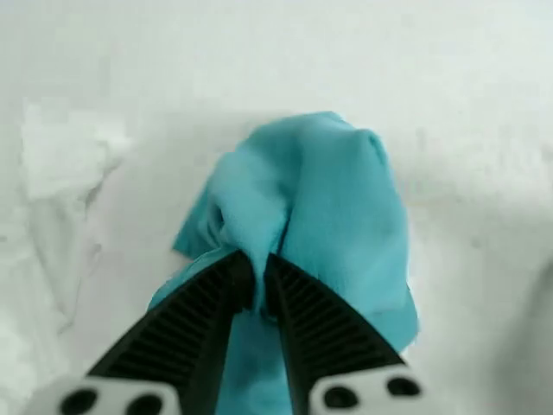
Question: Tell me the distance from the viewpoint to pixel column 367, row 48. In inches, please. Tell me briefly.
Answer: 12.1 in, roughly.

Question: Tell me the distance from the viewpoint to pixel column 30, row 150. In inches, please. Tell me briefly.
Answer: 13.3 in, roughly.

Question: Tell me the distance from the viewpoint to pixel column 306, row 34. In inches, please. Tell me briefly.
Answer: 12.4 in, roughly.

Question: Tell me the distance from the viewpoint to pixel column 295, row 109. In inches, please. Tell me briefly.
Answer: 12.4 in, roughly.

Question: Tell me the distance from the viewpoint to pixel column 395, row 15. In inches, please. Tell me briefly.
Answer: 12.0 in, roughly.

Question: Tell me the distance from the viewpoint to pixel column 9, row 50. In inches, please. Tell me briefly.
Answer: 14.4 in, roughly.

